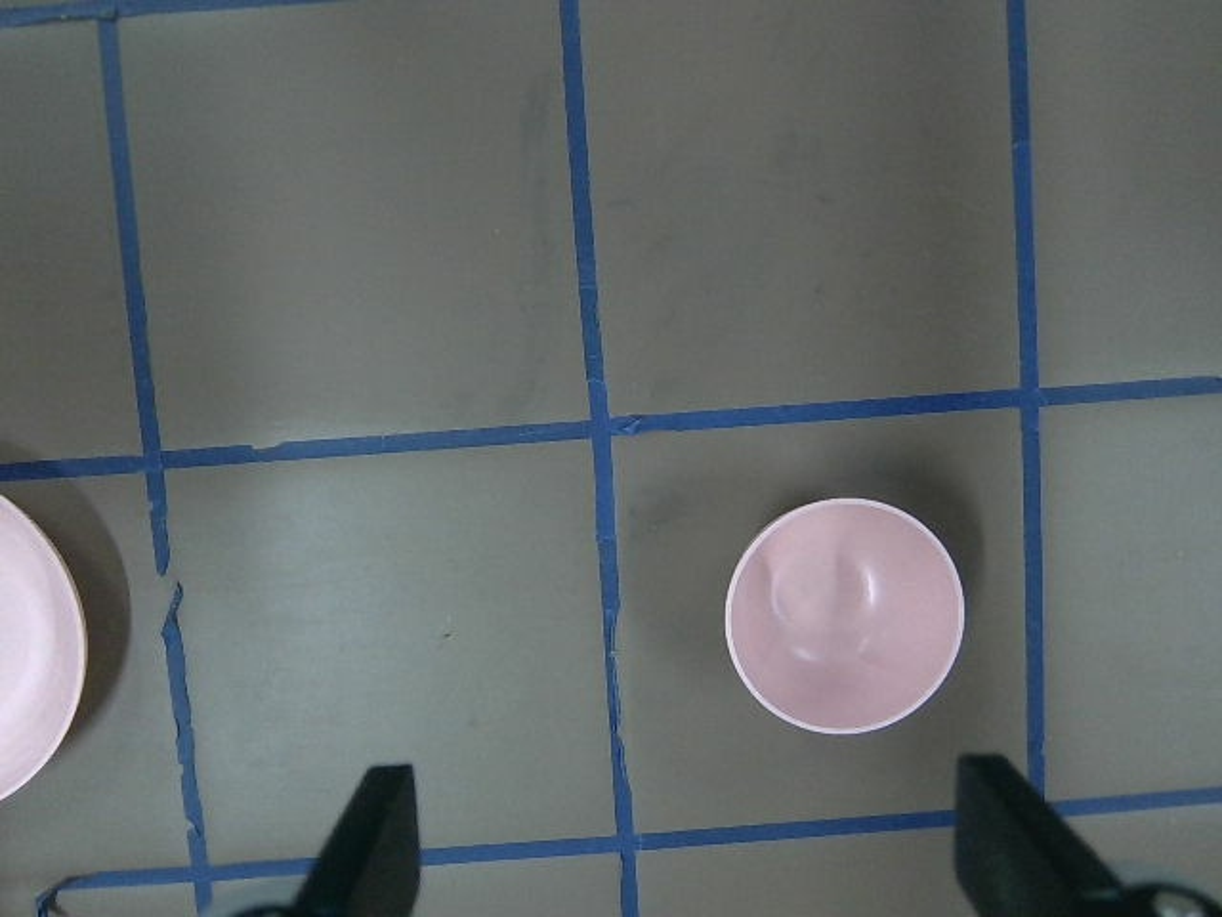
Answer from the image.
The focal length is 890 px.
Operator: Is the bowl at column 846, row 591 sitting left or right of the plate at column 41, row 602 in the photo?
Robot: Right.
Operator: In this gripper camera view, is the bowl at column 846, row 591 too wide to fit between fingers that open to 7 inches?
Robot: No.
